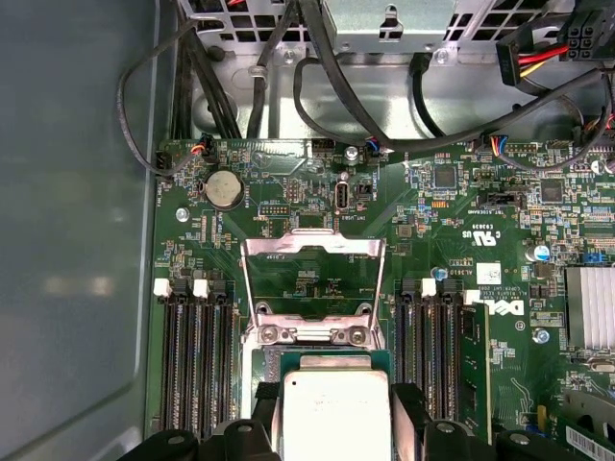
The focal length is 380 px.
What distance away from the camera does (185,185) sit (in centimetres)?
21.6

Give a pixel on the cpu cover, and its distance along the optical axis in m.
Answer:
(312,238), 0.161 m

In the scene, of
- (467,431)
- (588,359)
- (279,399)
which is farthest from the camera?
(588,359)

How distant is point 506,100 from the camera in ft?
0.75

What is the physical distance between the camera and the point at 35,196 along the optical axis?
0.13 m

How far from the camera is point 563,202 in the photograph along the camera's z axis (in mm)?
207

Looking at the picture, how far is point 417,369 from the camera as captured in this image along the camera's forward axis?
198 millimetres

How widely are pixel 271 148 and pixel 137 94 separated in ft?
0.25

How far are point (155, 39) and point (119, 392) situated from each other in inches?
7.52

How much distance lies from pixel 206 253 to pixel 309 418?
10.6 centimetres

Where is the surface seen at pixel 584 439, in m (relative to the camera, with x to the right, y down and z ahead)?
(0.116, 0.085, 0.157)

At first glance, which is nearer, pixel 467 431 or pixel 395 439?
pixel 467 431

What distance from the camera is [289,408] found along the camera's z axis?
147 mm

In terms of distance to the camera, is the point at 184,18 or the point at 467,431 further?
the point at 184,18

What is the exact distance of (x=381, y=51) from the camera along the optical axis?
0.473 ft

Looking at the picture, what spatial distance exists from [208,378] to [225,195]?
0.326ft

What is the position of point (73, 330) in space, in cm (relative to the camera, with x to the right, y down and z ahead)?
(-9.3, 3.8, 14.9)

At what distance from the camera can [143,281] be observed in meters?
0.20
